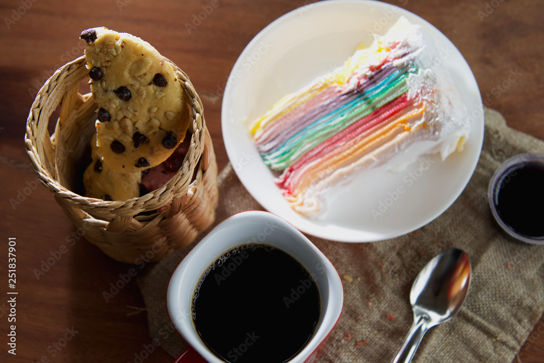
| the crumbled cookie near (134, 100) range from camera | 26.5 cm |
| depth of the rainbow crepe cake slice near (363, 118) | 34.8 cm |
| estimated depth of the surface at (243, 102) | 35.4 cm |
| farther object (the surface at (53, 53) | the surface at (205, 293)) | the surface at (53, 53) |
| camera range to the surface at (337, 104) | 35.1 cm |
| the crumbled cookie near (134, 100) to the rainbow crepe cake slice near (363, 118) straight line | 14.9 cm |
